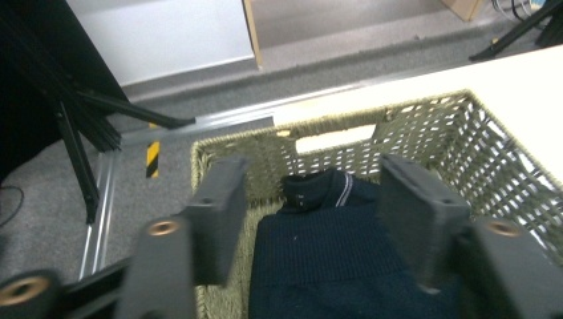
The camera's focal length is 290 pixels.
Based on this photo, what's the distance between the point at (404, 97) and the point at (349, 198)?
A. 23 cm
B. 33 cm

A

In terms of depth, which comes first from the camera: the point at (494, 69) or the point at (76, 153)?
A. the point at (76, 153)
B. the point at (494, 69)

B

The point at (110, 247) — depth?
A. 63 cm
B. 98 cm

B

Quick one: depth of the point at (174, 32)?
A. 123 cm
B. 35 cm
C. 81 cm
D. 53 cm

A

